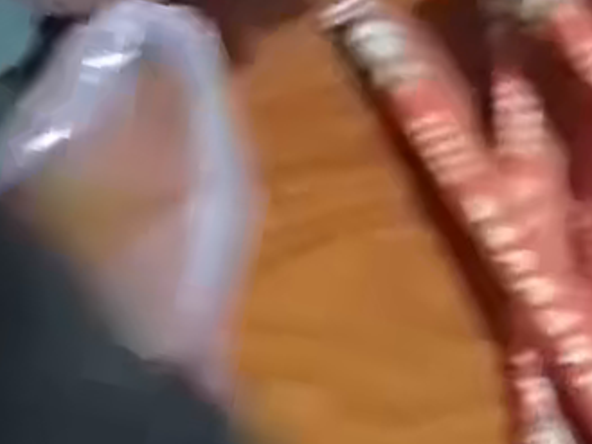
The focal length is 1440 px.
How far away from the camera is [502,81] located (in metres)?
0.641

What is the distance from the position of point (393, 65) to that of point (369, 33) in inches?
0.84

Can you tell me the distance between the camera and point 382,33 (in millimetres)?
660

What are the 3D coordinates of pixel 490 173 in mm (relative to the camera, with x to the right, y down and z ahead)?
(83, -21, 616)

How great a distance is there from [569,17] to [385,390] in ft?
0.612

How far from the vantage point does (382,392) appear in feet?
1.837

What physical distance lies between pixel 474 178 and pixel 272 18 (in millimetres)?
124

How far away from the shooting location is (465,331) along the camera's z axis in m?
0.582

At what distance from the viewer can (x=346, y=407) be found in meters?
0.553

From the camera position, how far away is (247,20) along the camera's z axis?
0.657 meters

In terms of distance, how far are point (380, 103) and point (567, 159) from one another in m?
0.087

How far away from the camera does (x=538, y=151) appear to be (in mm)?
621

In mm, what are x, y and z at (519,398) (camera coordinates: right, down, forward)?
(88, 69, 562)

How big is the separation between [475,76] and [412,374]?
0.501 ft

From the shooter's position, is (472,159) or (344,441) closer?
(344,441)

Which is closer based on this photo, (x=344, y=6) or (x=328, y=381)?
(x=328, y=381)

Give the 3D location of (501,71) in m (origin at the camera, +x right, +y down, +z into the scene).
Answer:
(0.092, -0.068, 0.644)

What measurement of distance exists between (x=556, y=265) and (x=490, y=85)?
0.102m

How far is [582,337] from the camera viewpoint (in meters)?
0.561

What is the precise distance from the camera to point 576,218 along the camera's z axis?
605 mm
